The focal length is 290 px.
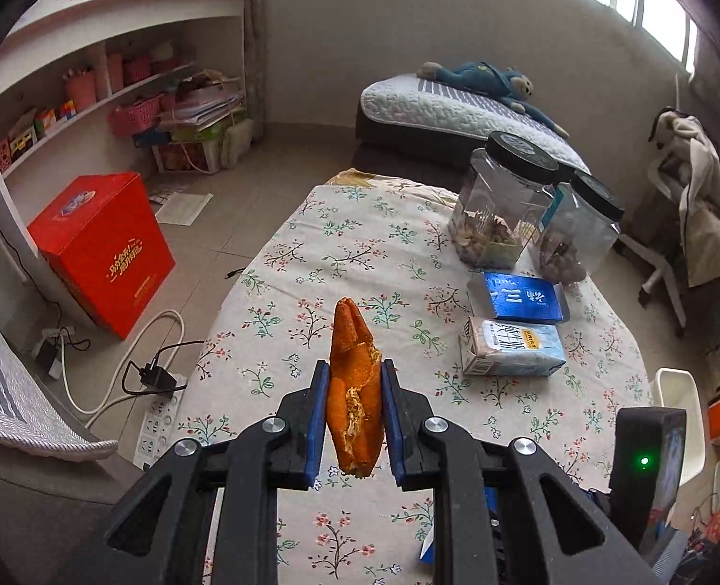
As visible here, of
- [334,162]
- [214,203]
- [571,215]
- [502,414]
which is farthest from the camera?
[334,162]

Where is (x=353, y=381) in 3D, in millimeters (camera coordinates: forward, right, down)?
(104, -2, 33)

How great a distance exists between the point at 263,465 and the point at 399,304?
0.269m

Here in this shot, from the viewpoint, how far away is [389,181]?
1.518 ft

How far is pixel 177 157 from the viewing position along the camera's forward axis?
3.002ft

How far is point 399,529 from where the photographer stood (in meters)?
0.176

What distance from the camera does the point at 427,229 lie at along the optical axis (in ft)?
1.308

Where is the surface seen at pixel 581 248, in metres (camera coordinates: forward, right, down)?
(0.316, 0.308, -0.062)

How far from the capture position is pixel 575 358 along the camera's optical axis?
11.57 inches

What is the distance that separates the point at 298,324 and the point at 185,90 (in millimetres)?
982

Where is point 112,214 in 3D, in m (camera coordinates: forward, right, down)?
(0.408, -0.489, -0.158)

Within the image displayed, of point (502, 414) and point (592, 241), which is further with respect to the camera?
point (592, 241)

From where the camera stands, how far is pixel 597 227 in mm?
282

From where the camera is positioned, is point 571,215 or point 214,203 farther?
point 214,203

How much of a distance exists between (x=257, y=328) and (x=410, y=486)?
0.812ft

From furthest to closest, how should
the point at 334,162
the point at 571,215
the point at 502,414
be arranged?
the point at 334,162, the point at 571,215, the point at 502,414

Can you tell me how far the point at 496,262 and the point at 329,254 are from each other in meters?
0.222

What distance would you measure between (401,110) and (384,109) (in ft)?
0.121

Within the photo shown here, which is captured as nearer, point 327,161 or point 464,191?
point 464,191

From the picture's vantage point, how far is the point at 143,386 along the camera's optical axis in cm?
45.3

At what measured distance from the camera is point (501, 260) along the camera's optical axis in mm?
362

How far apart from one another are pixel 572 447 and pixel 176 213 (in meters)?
1.103

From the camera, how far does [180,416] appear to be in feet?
0.701
